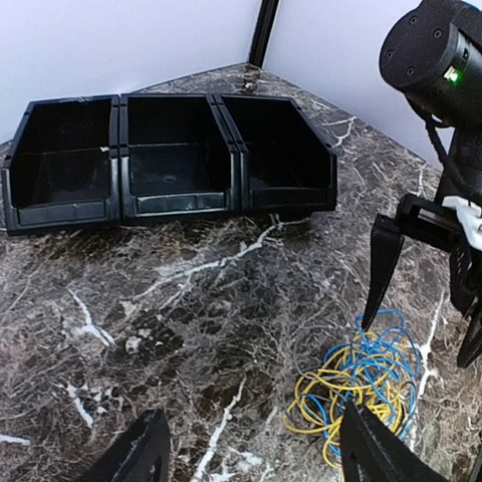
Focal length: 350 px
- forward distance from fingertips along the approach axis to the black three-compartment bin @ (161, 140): 15.8 inches
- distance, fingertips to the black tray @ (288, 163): 16.7 inches
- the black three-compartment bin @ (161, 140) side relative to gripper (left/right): left
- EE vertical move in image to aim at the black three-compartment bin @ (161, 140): up
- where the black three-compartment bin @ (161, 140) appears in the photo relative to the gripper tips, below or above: above
